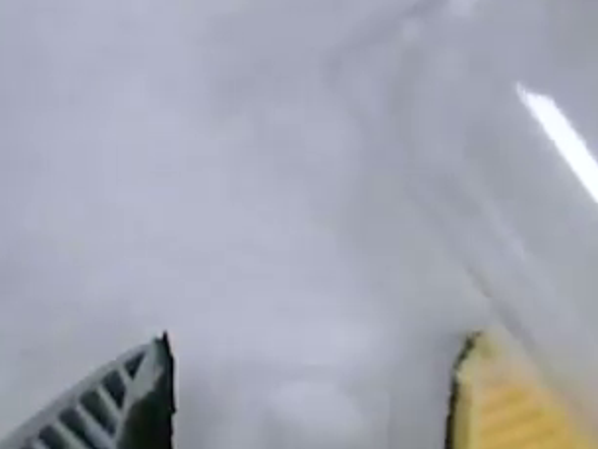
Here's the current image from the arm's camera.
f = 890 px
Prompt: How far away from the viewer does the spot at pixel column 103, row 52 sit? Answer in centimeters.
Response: I'd estimate 12.7 centimeters.

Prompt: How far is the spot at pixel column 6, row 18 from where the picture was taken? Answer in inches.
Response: The camera is 5.0 inches from the spot at pixel column 6, row 18.

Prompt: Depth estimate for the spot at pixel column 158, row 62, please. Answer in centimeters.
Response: I'd estimate 12.7 centimeters.

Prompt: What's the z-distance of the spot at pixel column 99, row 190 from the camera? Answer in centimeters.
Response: 13.4 centimeters, roughly.

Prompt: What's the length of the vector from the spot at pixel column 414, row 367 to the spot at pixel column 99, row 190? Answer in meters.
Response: Looks like 0.055 meters.

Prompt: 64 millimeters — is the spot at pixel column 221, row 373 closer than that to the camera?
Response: Nope.

